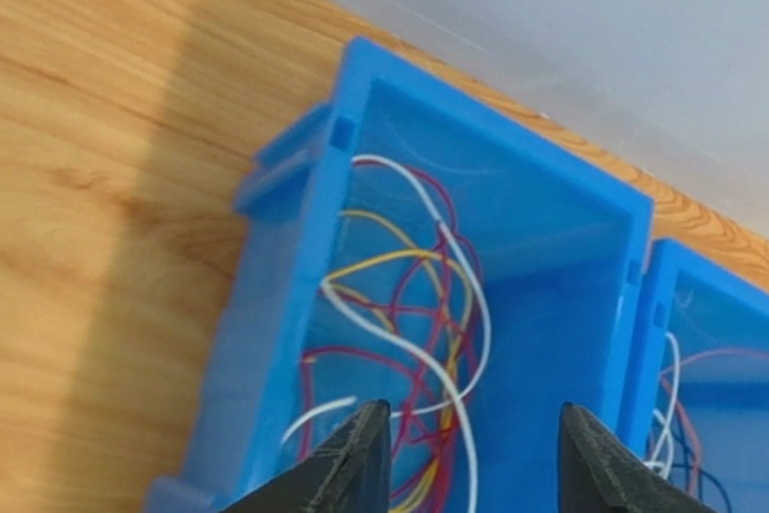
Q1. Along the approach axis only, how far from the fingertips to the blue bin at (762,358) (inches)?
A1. ~7.3 inches

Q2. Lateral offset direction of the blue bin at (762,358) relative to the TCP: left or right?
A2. right

